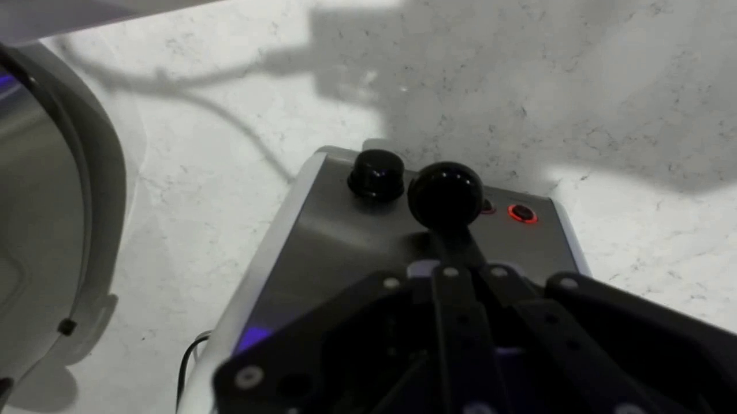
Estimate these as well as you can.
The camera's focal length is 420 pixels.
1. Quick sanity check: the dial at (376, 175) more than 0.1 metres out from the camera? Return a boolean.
true
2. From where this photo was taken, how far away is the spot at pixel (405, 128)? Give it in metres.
0.254 metres
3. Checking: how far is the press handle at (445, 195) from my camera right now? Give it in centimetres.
17.8 centimetres
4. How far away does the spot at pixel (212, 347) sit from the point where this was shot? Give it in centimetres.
13.8 centimetres
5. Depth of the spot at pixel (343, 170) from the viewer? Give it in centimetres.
22.8 centimetres
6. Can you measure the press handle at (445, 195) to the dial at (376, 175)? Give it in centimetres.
4.2 centimetres
